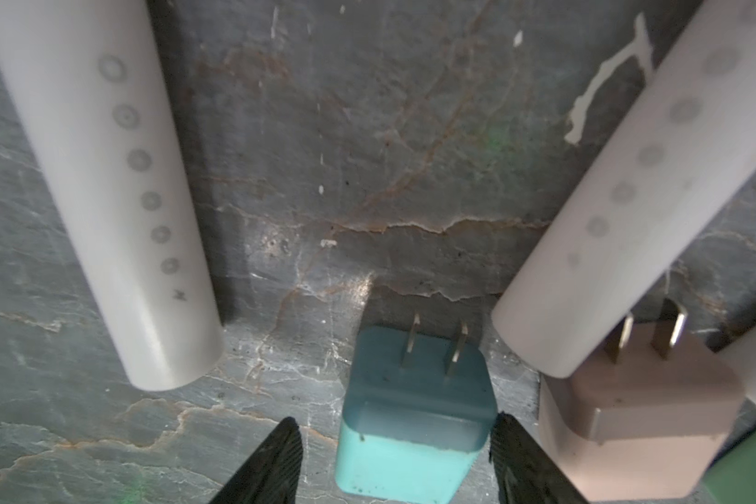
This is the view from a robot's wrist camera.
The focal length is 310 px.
Robot, how far are your fingertips from the teal charger block? No need to be exact. Say it as you would aloud. two centimetres
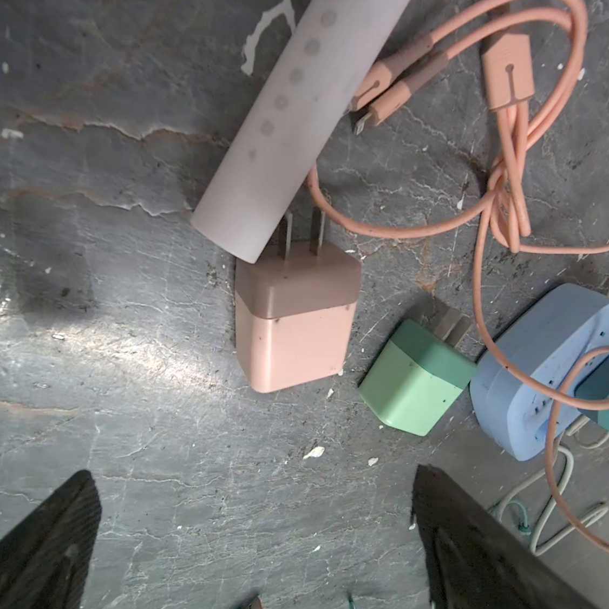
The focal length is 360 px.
Robot, how far are your fingertips from the adapter at (297, 290)? No need to be exact. Say it as you would aloud. six centimetres
